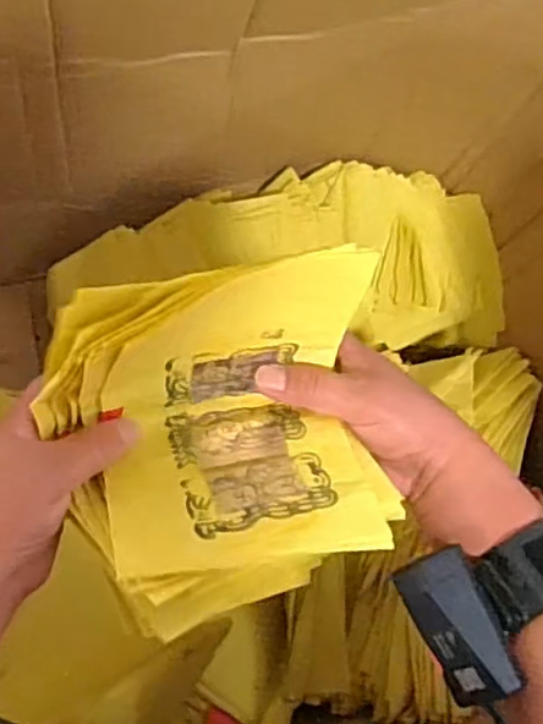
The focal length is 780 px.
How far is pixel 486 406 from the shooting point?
65.3 cm

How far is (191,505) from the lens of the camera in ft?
1.16

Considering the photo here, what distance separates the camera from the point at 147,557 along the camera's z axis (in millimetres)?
325

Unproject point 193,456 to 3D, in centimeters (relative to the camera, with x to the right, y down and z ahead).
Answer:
(-4.0, 4.9, 38.4)

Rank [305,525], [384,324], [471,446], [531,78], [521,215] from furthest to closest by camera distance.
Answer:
[384,324], [521,215], [531,78], [471,446], [305,525]

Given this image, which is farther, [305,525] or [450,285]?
[450,285]

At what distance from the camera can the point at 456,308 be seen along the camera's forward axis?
2.467 feet

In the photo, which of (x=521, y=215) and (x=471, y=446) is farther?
(x=521, y=215)

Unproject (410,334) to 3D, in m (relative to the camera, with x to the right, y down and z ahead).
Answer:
(0.130, -0.023, 0.754)

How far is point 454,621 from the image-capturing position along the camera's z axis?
0.34 metres

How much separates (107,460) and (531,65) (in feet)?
1.38

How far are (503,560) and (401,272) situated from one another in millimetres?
404

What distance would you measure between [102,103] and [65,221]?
141 millimetres

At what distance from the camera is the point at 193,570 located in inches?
12.67

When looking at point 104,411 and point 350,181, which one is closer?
point 104,411

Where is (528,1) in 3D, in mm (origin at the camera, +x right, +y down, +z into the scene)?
(162, -227, 531)

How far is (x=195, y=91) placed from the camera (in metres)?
0.62

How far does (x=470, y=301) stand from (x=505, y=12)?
0.27 meters

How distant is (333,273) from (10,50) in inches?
11.99

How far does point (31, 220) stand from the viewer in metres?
0.70

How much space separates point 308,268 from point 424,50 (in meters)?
0.31

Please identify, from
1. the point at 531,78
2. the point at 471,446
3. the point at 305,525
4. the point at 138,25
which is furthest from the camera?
the point at 531,78

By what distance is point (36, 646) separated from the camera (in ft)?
1.69
